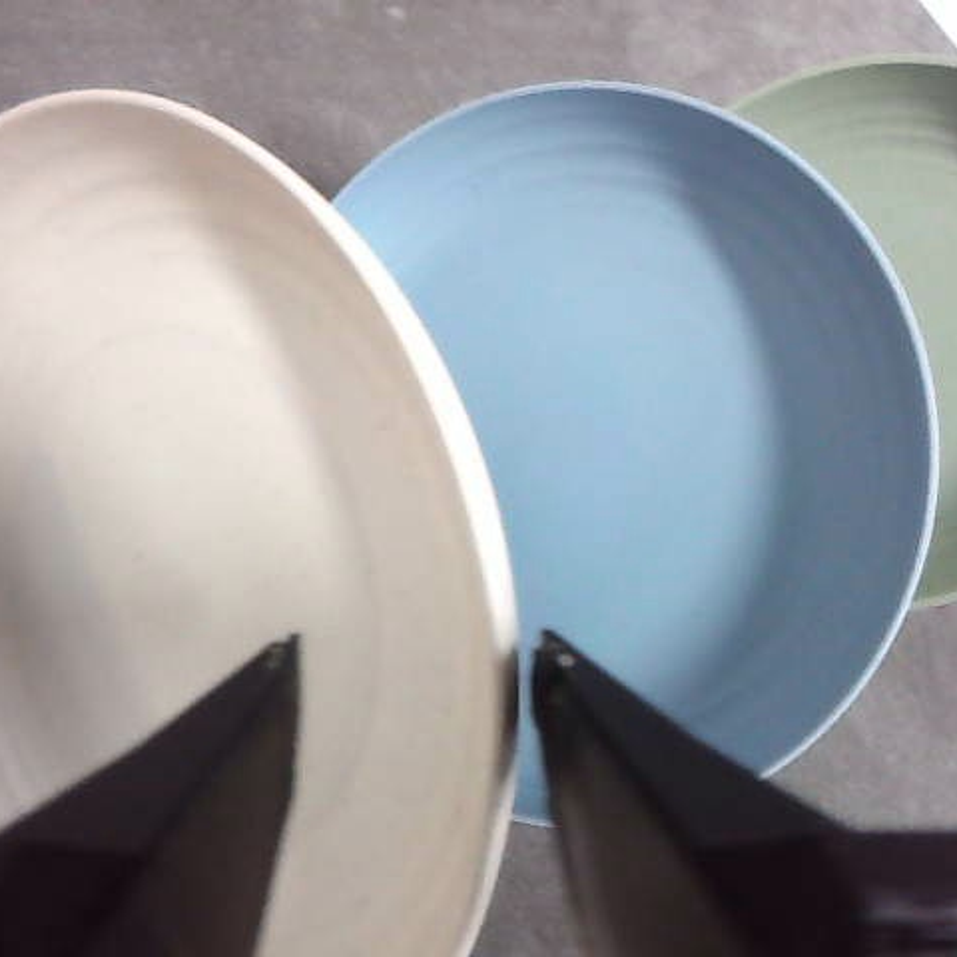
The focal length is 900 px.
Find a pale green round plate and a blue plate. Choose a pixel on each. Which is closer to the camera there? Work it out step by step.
Pale green round plate: pixel (928, 140), depth ~ 32.9 cm
Blue plate: pixel (674, 333), depth ~ 25.3 cm
Depths: 25.3 < 32.9
Closer: blue plate
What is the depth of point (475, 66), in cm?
50.7
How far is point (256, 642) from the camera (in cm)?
18.8
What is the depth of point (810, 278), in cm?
22.2
